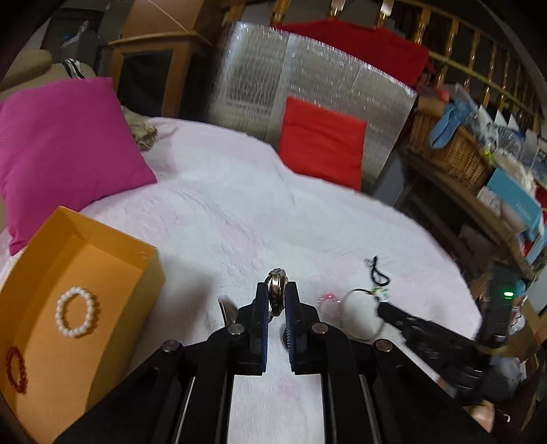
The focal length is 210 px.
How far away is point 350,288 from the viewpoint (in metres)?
0.33

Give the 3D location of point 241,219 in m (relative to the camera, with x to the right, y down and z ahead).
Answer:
(-0.061, -0.029, 0.402)

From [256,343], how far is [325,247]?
1.114ft

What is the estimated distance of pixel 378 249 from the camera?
1.474ft

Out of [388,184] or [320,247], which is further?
[388,184]

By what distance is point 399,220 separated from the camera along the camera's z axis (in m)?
0.67

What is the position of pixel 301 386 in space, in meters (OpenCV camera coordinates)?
(0.031, 0.171, 0.188)

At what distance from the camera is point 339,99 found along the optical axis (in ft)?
2.73

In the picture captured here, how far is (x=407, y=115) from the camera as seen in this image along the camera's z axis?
0.80m

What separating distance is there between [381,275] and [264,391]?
301 mm

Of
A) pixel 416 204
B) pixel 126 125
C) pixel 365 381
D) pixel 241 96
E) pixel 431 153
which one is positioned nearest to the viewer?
pixel 365 381

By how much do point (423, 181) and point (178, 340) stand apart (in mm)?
1365

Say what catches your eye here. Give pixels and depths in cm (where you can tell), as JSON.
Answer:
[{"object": "red bead bracelet", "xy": [15, 371]}, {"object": "white pearl bracelet", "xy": [75, 313]}, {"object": "open orange box", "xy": [103, 260], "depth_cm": 21.8}, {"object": "red cushion", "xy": [321, 147], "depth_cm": 81.6}, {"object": "metal wristwatch", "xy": [276, 290]}, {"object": "silver foil panel", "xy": [274, 82], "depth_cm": 80.0}]

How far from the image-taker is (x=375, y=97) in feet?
2.61

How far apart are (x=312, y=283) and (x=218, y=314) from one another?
155 mm

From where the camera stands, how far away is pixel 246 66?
0.74 meters

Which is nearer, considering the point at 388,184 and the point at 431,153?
the point at 431,153

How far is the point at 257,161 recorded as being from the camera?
1.882 feet
